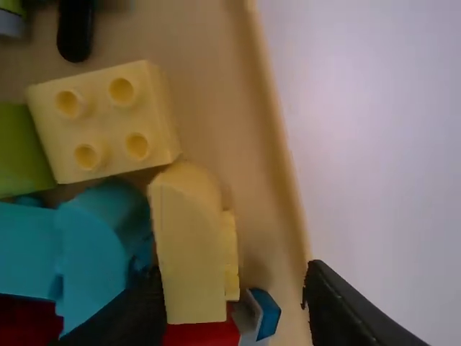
If your gaze crosses the photo side to side and lands on the pale yellow block near (104, 124) earlier than the green block near (26, 173), which edge is it heading toward, right or left? Answer in JSON.
=> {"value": "left"}
From the camera's view, which side of the pale yellow block near (104, 124), right or left, is farther from the gripper? Answer in JSON.
=> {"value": "left"}
